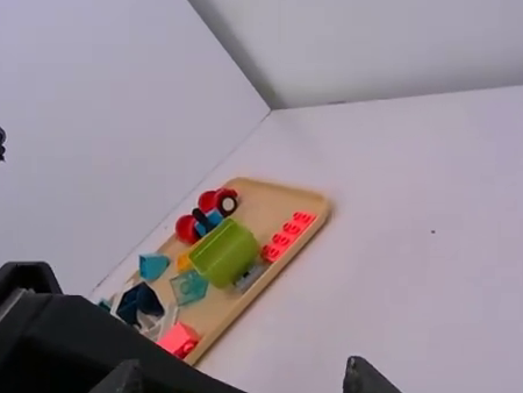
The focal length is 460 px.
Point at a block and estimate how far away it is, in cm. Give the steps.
Pixel: (190, 286)
Edges: (185, 272), (195, 300)
Size in the image = sqrt((195 - 185)**2 + (300 - 272)**2) = 30 px
Real size ~ 3.2 cm
Depth = focal length * real size / size in the image = 460 * 3.2 / 30 = 49.1 cm
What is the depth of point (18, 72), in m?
0.66
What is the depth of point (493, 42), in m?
0.43
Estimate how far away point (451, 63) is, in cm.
49.0
